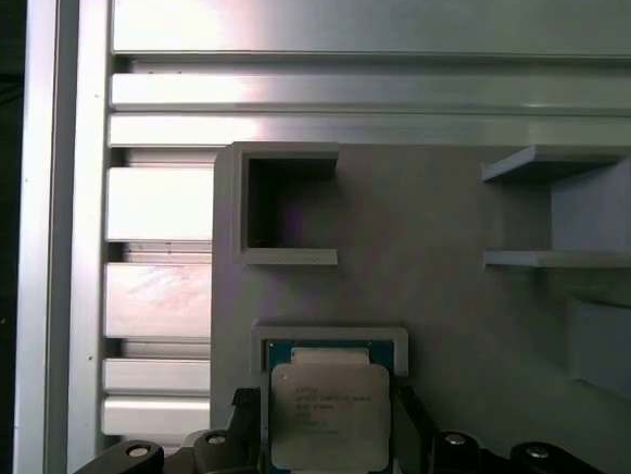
point (378, 262) distance from lens = 6.8 in
point (539, 135) distance from lens = 7.2 in
point (394, 375) distance from lens = 6.2 in
point (411, 212) distance from lens = 6.8 in
point (379, 457) distance from lens = 6.0 in
point (136, 226) distance from lens = 7.0 in
camera depth of point (516, 401) = 6.7 in
